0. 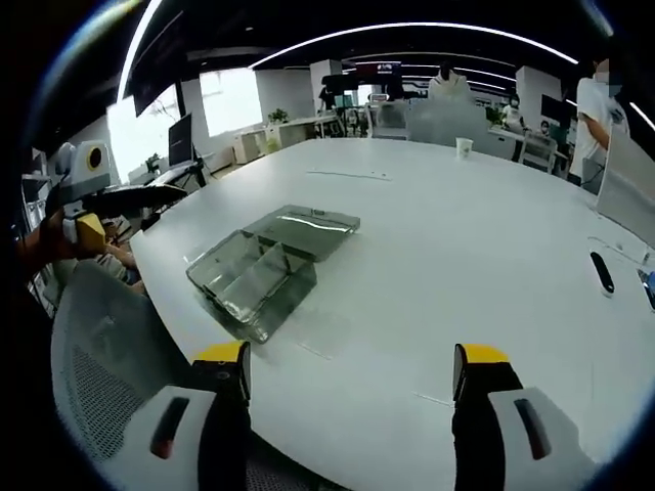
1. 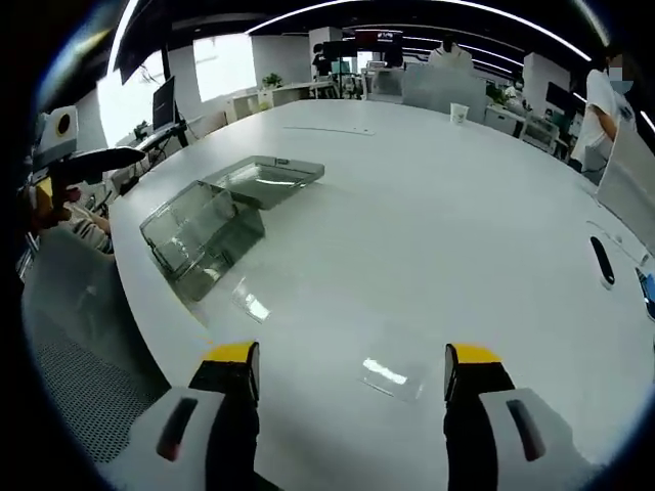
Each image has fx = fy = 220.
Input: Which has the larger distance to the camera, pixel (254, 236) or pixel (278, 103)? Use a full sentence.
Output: Measured from the camera, the farther of pixel (254, 236) and pixel (278, 103) is pixel (278, 103).
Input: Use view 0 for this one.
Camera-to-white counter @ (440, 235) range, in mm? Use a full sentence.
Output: Relative to the camera, the white counter @ (440, 235) sits at a depth of 339mm.
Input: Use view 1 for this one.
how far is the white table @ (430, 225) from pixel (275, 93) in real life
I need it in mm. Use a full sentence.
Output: The distance of pixel (275, 93) from the white table @ (430, 225) is about 4247mm.
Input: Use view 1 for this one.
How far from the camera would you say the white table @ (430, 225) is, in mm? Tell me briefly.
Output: The white table @ (430, 225) sits 239mm from the camera.
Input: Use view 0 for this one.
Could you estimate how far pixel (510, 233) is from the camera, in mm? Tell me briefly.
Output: The camera's distance to pixel (510, 233) comes out to 324mm.
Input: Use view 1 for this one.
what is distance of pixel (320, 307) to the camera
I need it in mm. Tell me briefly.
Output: The camera sees pixel (320, 307) at a depth of 173mm.
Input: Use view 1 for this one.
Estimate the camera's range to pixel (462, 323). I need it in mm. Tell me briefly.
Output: Along the camera's viewing axis, pixel (462, 323) is 154mm out.
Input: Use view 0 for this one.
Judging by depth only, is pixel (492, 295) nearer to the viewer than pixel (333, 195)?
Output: Yes
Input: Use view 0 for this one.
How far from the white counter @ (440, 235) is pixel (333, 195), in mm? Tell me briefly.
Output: From pixel (333, 195) to the white counter @ (440, 235) it is 266mm.
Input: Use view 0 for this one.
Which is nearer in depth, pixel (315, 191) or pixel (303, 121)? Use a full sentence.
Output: Of pixel (315, 191) and pixel (303, 121), the one in front from the camera's view is pixel (315, 191).
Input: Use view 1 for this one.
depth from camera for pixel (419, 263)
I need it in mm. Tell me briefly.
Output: The distance between the lens and pixel (419, 263) is 201mm.
